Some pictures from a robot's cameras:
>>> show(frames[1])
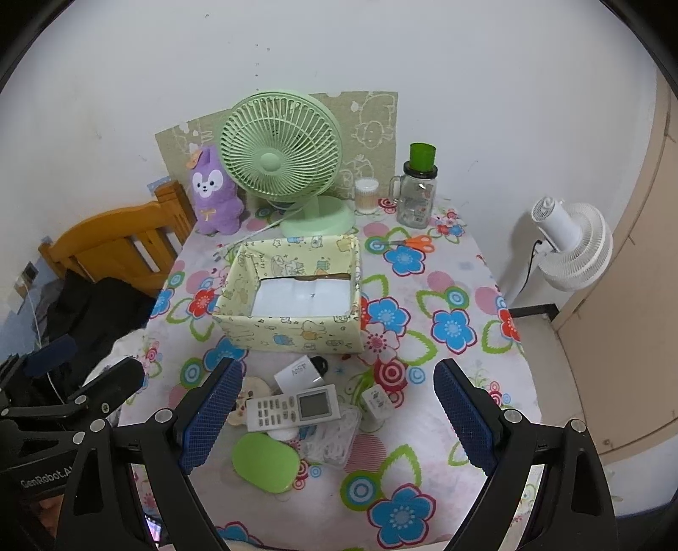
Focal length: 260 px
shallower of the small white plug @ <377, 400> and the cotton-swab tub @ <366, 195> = The small white plug.
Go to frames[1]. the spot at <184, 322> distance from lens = 44 centimetres.
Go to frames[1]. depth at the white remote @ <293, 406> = 29 centimetres.
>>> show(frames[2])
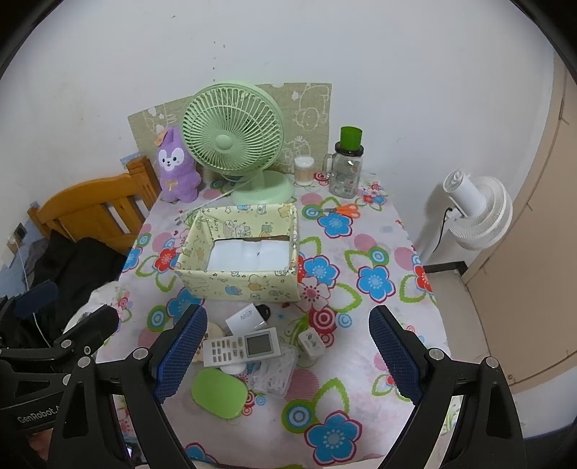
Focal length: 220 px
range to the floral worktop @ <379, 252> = 45 centimetres.
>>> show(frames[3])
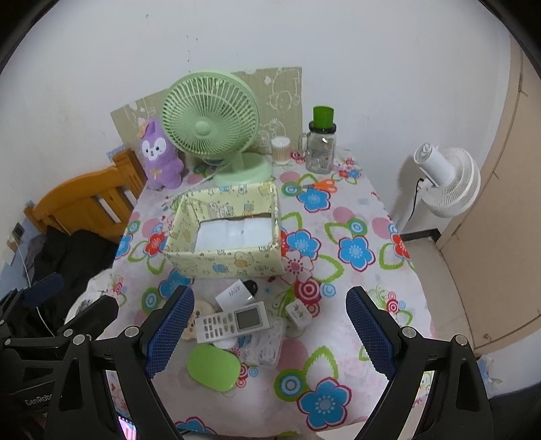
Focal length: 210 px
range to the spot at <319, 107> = 44 centimetres.
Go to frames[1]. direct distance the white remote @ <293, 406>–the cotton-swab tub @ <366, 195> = 47 centimetres.
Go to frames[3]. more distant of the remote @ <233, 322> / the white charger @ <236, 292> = The white charger.
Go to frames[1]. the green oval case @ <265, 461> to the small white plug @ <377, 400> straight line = 17 centimetres.
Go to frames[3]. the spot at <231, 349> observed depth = 31 centimetres.
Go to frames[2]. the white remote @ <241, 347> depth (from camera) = 30 centimetres.
